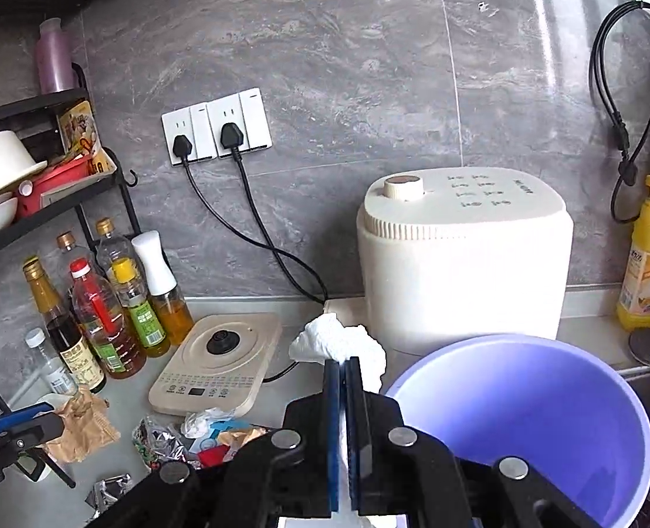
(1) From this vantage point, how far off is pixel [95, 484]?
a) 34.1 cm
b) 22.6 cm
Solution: a) 34.1 cm
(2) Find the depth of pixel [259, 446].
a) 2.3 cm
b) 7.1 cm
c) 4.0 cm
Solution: b) 7.1 cm
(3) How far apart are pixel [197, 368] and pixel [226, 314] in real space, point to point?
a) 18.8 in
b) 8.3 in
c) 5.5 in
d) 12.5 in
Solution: c) 5.5 in
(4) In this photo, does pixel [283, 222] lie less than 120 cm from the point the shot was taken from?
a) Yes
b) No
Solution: a) Yes
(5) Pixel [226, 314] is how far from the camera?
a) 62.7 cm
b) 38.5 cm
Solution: a) 62.7 cm
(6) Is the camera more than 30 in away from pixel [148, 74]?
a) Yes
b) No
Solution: b) No
